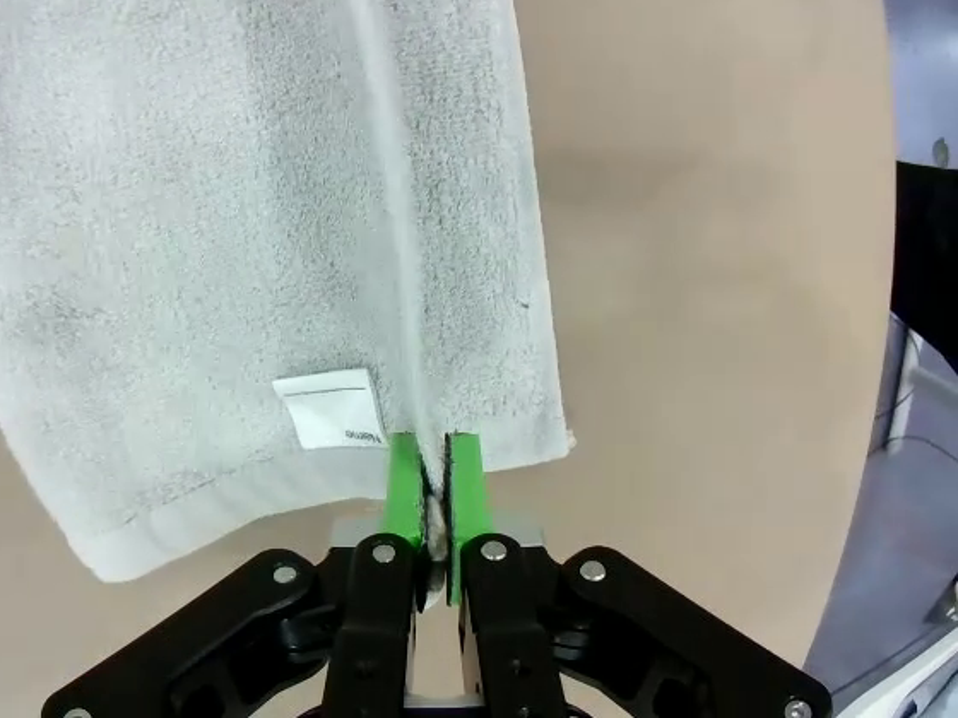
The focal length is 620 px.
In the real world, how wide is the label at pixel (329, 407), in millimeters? Somewhere near 27 mm.
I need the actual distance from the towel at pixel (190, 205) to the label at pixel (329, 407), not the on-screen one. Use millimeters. That's roughly 72 mm.
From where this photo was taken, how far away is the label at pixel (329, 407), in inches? 7.3 in or so.
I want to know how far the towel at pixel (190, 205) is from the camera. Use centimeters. Looks like 16.2 cm.
